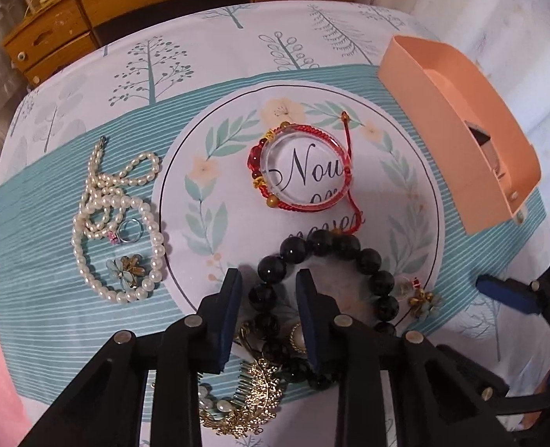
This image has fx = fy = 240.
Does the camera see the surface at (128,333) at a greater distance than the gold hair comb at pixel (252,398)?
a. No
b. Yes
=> a
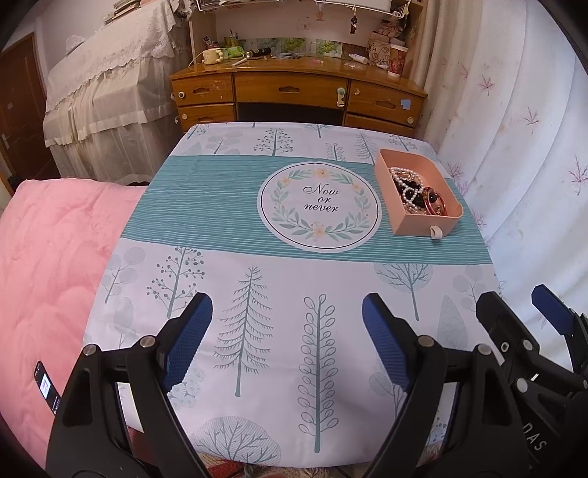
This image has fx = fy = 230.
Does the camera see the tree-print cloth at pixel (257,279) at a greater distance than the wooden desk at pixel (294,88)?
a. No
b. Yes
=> a
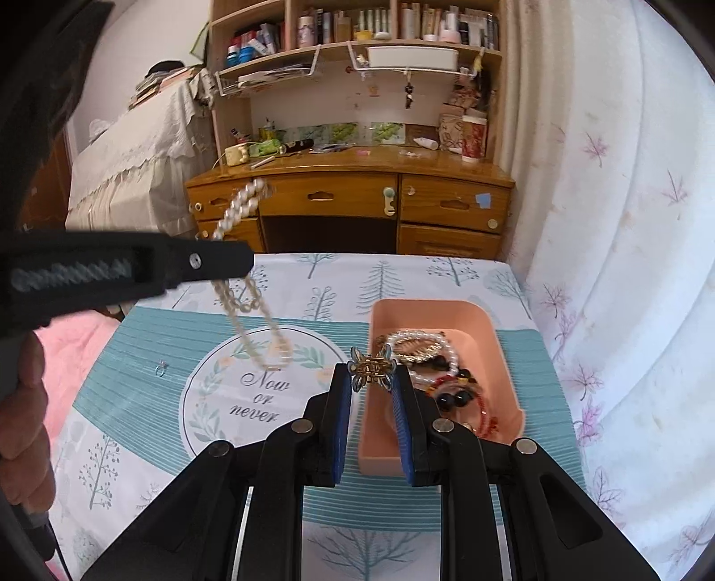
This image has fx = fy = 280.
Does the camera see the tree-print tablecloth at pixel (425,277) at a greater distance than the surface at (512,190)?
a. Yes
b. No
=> b
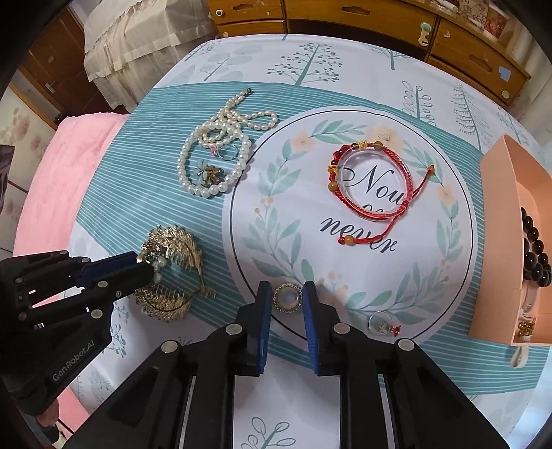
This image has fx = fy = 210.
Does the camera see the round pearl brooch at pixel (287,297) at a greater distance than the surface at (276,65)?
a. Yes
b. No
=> b
